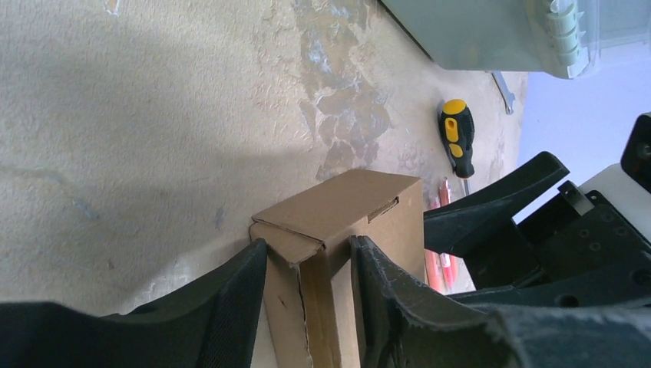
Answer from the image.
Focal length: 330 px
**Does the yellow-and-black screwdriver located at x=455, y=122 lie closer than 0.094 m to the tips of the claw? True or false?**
False

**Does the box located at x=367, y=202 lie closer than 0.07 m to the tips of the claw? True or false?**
True

